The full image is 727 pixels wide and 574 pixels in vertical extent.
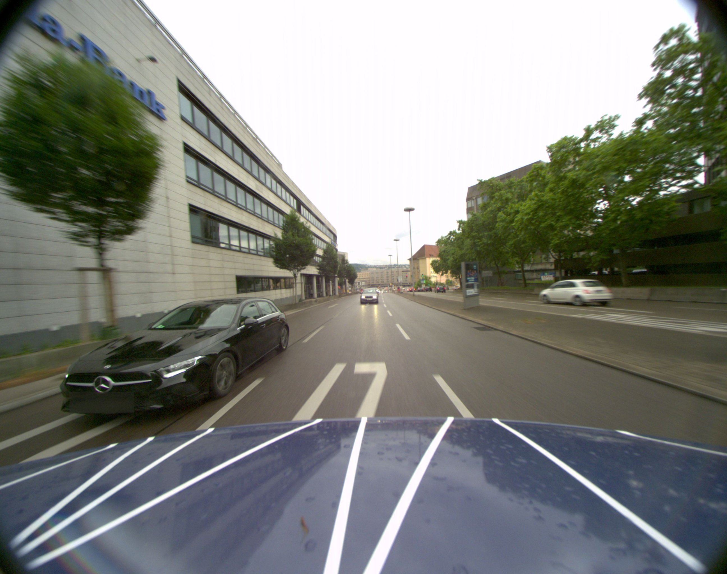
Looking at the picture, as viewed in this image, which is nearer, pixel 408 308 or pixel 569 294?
pixel 569 294

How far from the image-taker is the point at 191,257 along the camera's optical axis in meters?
15.3

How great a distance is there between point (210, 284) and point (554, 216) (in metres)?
31.7

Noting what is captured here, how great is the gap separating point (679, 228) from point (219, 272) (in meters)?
39.2

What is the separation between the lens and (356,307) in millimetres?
21055

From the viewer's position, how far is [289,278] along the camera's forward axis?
31.4m

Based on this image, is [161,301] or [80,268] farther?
[161,301]

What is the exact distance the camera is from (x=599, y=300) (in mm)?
12781

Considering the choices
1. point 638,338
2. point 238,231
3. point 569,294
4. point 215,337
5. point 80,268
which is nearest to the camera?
point 215,337

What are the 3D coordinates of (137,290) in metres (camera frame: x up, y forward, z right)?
(-0.04, 11.84, -10.55)

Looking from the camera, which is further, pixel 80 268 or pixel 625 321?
pixel 80 268

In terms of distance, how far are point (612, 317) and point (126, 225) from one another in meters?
16.6

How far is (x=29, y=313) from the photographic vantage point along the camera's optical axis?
8195 mm

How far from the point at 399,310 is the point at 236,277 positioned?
12.8m

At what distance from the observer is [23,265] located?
8.11m

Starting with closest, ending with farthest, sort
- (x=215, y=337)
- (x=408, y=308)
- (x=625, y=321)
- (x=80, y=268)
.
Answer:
(x=215, y=337)
(x=625, y=321)
(x=80, y=268)
(x=408, y=308)

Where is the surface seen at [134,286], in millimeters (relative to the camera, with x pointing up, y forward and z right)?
(159, 11724, -10585)

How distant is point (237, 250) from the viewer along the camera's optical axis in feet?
70.1

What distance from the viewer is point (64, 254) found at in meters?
9.21

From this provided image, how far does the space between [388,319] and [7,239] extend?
1346cm

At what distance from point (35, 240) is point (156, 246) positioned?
4.63 meters

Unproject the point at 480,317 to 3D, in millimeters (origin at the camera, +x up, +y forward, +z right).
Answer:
(-1256, 11499, 5190)

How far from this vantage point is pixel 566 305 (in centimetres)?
1576
